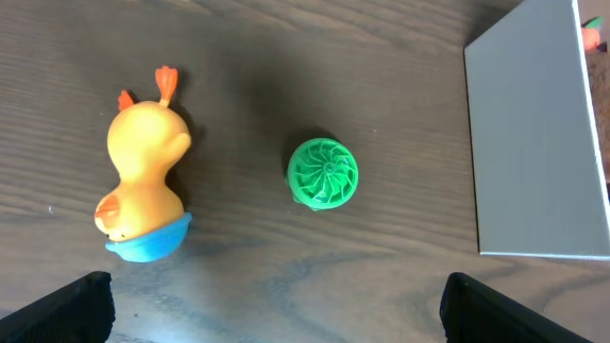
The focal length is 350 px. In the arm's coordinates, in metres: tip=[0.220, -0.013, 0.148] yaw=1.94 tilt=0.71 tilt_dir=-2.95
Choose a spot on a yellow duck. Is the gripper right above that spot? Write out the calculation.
Yellow duck: pixel (142, 185)
Going straight down, the gripper lands at: (236, 267)
Offset right in the picture ≈ -0.062 m
Offset up in the picture ≈ 0.050 m
Picture right, in the arm's axes = (cos(yaw), sin(yaw)) = (cos(1.94), sin(1.94)) = (-0.361, 0.933)
Picture up, in the arm's axes = (-sin(yaw), cos(yaw)) = (-0.933, -0.361)
Move = offset right * picture right + offset up * picture up = -0.062 * (-0.361, 0.933) + 0.050 * (-0.933, -0.361) = (-0.024, -0.076) m
Target = tip + move = (0.220, -0.013) + (-0.024, -0.076) = (0.196, -0.089) m
Length of the move = sqrt((-0.024)^2 + (-0.076)^2) = 0.080 m
Lined up (within 0.02 m)? 0.080 >= 0.02, so no
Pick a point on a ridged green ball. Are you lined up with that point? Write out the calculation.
Ridged green ball: pixel (323, 173)
Going straight down, the gripper lands at: (236, 267)
Offset right in the picture ≈ 0.057 m
Offset up in the picture ≈ 0.065 m
Picture right, in the arm's axes = (cos(yaw), sin(yaw)) = (cos(1.94), sin(1.94)) = (-0.361, 0.933)
Picture up, in the arm's axes = (-sin(yaw), cos(yaw)) = (-0.933, -0.361)
Move = offset right * picture right + offset up * picture up = 0.057 * (-0.361, 0.933) + 0.065 * (-0.933, -0.361) = (-0.081, 0.030) m
Target = tip + move = (0.220, -0.013) + (-0.081, 0.030) = (0.139, 0.017) m
Length of the move = sqrt((-0.081)^2 + 0.030^2) = 0.086 m
Lined up (within 0.02 m)? 0.086 >= 0.02, so no
